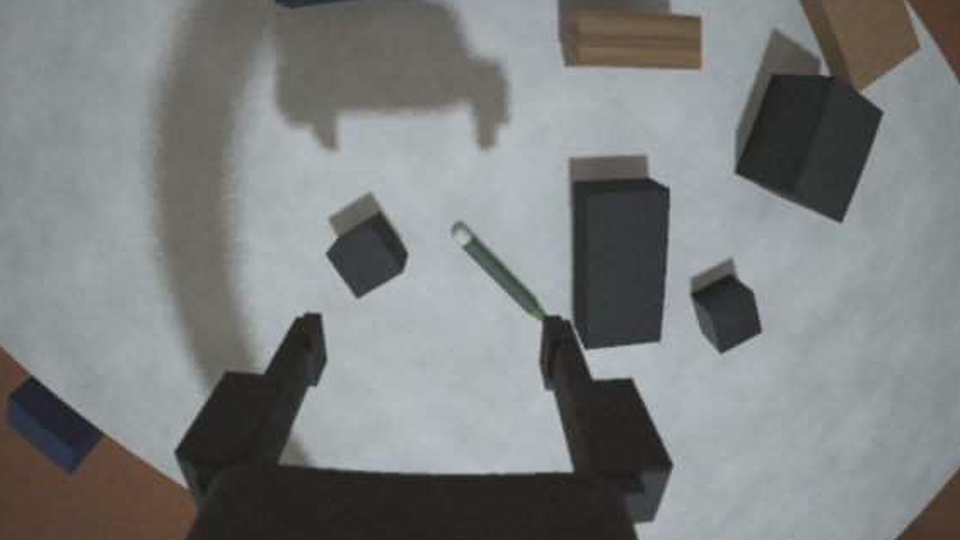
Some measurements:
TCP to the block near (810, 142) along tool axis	85 millimetres
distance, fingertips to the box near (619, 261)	154 millimetres
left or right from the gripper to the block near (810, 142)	right
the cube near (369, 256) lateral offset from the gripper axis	43 millimetres to the left
